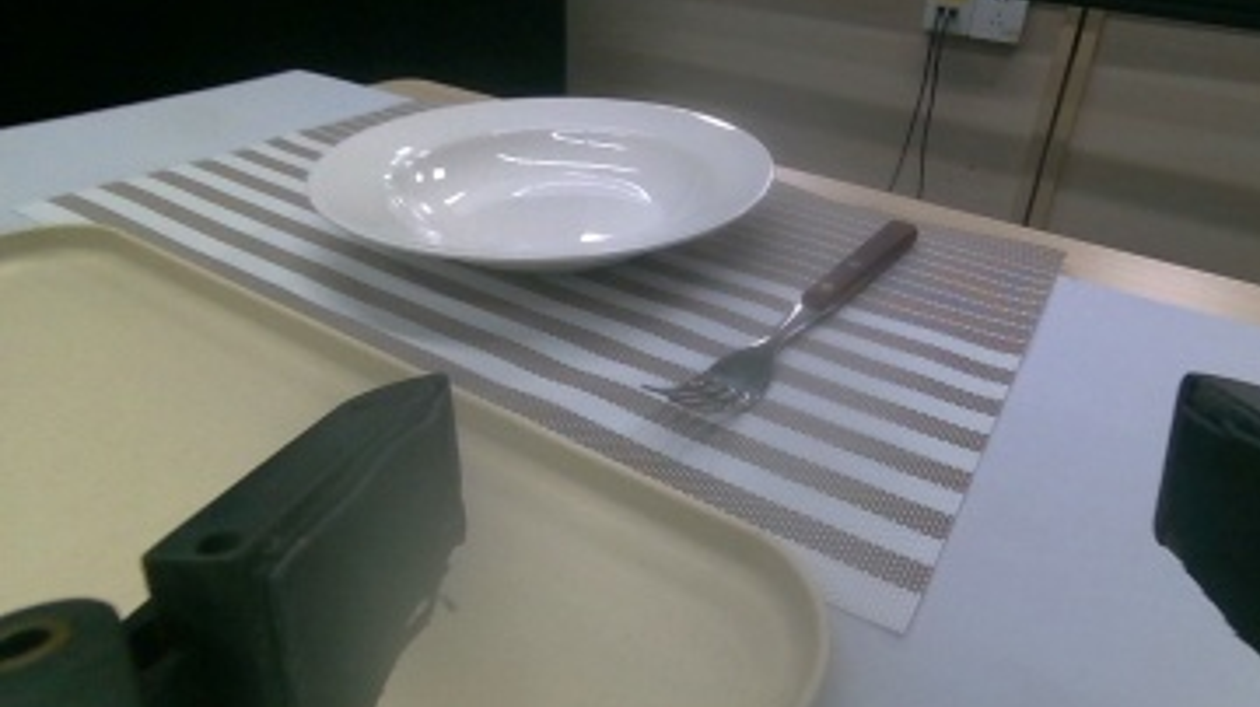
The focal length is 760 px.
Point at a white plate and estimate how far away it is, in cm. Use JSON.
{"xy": [565, 183], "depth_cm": 41.1}
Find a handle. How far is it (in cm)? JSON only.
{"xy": [887, 243], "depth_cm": 36.5}
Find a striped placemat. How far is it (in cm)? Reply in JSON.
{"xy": [841, 467], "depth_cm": 24.1}
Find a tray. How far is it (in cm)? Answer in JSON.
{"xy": [624, 652], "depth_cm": 17.8}
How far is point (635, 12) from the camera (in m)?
1.504
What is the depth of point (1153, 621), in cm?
19.7
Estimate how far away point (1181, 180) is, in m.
1.301
